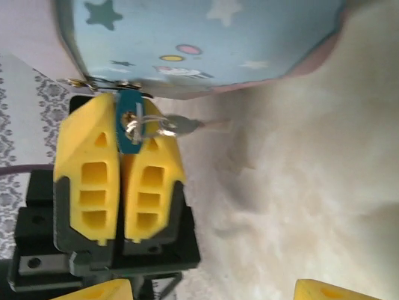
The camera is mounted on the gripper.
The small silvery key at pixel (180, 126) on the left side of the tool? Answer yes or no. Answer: yes
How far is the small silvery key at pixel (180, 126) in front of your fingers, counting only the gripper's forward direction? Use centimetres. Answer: 5.3 centimetres
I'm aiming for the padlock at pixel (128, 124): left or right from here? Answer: left
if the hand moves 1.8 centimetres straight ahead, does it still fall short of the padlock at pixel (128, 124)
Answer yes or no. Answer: yes
